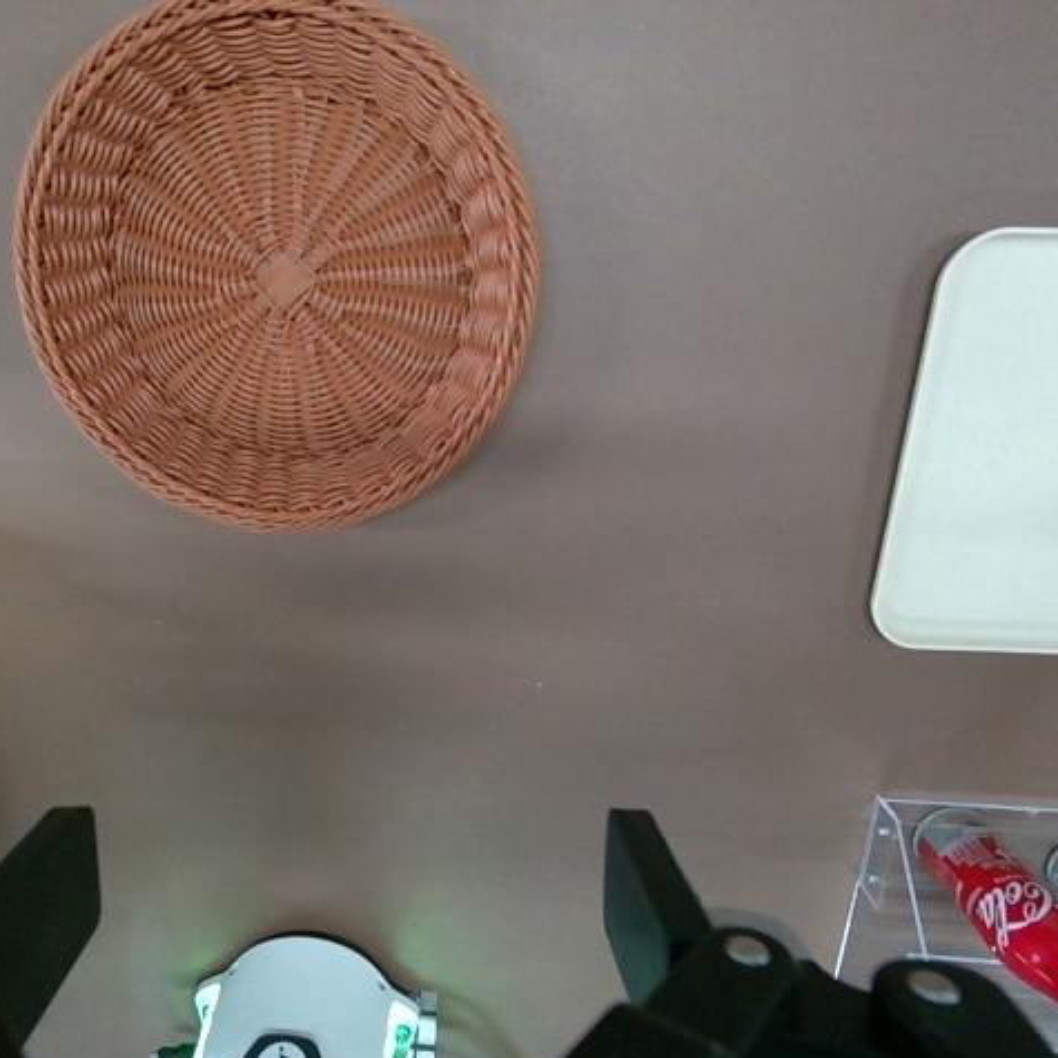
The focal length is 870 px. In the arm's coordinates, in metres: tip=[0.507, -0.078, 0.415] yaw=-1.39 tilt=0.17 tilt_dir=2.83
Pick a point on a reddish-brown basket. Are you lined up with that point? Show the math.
Reddish-brown basket: pixel (279, 257)
Going straight down, the gripper lands at: (446, 444)
Offset right in the image ≈ -0.103 m
Offset up in the image ≈ 0.106 m
Image right, in the arm's axes = (cos(yaw), sin(yaw)) = (cos(-1.39), sin(-1.39)) = (0.180, -0.984)
Image up, in the arm's axes = (-sin(yaw), cos(yaw)) = (0.984, 0.180)
Move = offset right · image right + offset up · image up = -0.103 · (0.180, -0.984) + 0.106 · (0.984, 0.180) = (0.086, 0.120) m
Target = tip + move = (0.507, -0.078) + (0.086, 0.120) = (0.593, 0.042) m
Length of the move = √(0.086² + 0.120²) = 0.148 m
Lined up (within 0.02 m)? 0.148 ≥ 0.02, so no
